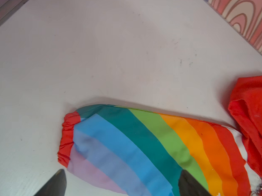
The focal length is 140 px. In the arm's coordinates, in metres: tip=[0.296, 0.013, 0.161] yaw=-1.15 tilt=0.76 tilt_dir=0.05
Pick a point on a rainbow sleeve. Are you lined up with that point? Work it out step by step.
Rainbow sleeve: at (135, 148)
Where the gripper would land, going straight down: (91, 151)
Error right in the image ≈ 0.074 m
Error up in the image ≈ 0.003 m
Image right, in the arm's axes = (cos(yaw), sin(yaw)) = (cos(-1.15), sin(-1.15)) = (0.408, -0.913)
Image up, in the arm's axes = (-sin(yaw), cos(yaw)) = (0.913, 0.408)
Move = error right · image right + error up · image up = 0.074 · (0.408, -0.913) + 0.003 · (0.913, 0.408) = (0.033, -0.066) m
Target = tip + move = (0.296, 0.013) + (0.033, -0.066) = (0.329, -0.053) m
Length of the move = √(0.033² + (-0.066)²) = 0.074 m
Lined up (within 0.02 m)? 0.074 ≥ 0.02, so no
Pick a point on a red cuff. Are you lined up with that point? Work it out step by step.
Red cuff: at (67, 139)
Where the gripper would land, going straight down: (91, 151)
Error right in the image ≈ -0.037 m
Error up in the image ≈ 0.018 m
Image right, in the arm's axes = (cos(yaw), sin(yaw)) = (cos(-1.15), sin(-1.15)) = (0.408, -0.913)
Image up, in the arm's axes = (-sin(yaw), cos(yaw)) = (0.913, 0.408)
Move = error right · image right + error up · image up = -0.037 · (0.408, -0.913) + 0.018 · (0.913, 0.408) = (0.001, 0.041) m
Target = tip + move = (0.296, 0.013) + (0.001, 0.041) = (0.297, 0.054) m
Length of the move = √(0.001² + 0.041²) = 0.041 m
Lined up (within 0.02 m)? 0.041 ≥ 0.02, so no
